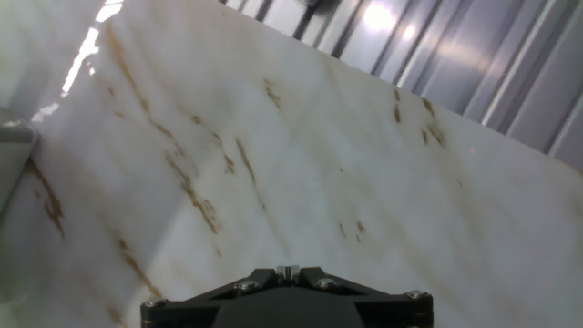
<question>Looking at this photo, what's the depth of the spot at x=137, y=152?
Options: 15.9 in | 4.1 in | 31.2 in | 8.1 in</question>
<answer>15.9 in</answer>
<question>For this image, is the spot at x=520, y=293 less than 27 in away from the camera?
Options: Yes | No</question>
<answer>Yes</answer>
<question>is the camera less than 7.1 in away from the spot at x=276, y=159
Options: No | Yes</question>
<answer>No</answer>
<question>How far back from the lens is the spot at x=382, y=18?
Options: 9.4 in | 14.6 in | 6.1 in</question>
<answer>14.6 in</answer>
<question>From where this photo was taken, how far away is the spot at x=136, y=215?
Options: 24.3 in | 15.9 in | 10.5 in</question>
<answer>15.9 in</answer>
